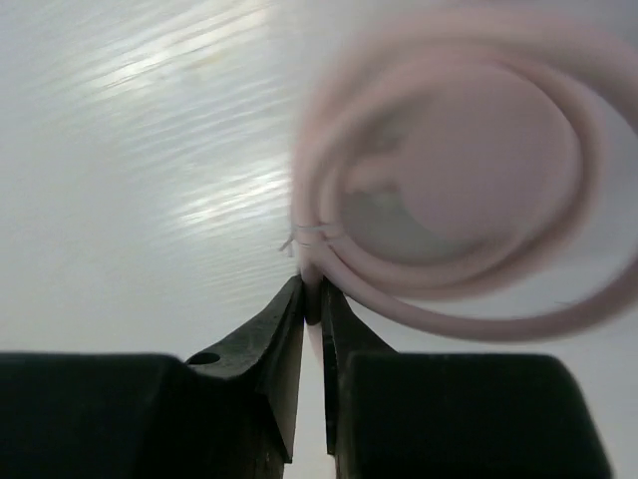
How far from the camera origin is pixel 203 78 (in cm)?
11.2

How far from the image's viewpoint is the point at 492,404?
0.031 m

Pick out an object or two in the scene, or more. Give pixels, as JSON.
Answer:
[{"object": "pink cable", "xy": [452, 320]}]

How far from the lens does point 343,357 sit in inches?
2.95

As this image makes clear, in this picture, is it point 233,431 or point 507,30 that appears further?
point 507,30

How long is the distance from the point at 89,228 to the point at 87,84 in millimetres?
55

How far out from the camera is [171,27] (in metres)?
0.106

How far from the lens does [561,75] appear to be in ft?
0.359

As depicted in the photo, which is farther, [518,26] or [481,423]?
[518,26]

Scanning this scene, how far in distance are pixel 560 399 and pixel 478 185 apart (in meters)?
0.111

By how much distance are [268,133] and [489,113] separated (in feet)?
0.220

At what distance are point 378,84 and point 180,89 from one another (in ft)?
0.193

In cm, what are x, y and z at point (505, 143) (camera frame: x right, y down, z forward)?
(5.6, -3.0, 12.3)

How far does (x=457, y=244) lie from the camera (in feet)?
0.486

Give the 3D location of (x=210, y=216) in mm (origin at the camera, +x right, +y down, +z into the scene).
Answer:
(-41, -8, 137)

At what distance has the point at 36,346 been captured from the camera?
0.194 meters

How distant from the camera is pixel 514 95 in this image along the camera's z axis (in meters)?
0.113
